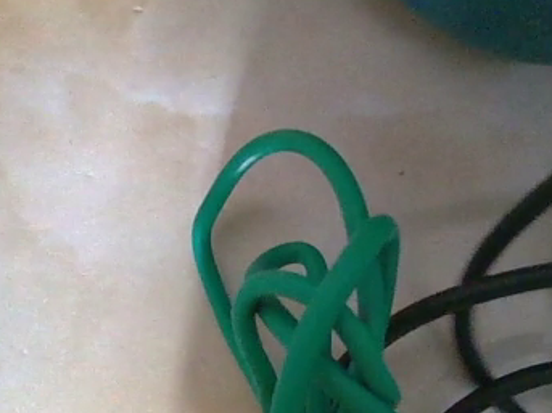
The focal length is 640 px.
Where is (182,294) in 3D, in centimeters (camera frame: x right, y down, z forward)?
(-1.4, 1.4, 9.9)

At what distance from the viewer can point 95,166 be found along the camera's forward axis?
103 millimetres

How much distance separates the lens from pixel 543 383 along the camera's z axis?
9.5cm

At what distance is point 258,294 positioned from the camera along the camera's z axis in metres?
0.076

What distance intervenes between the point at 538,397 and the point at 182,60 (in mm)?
80

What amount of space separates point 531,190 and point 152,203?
64 millimetres

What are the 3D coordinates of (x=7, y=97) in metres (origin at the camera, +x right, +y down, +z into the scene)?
(-0.044, -0.018, 0.105)

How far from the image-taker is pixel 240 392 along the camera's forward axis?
96 mm

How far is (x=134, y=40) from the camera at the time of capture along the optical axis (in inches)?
4.29

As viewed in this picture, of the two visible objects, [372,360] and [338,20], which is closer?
[372,360]

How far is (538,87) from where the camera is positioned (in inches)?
4.39

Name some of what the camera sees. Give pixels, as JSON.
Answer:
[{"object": "green cable", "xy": [304, 317]}]

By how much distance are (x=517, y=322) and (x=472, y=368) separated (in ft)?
0.037

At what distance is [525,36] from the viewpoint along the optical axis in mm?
92

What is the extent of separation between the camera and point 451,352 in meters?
0.099

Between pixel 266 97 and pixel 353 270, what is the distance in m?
0.051

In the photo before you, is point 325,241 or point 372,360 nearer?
point 372,360
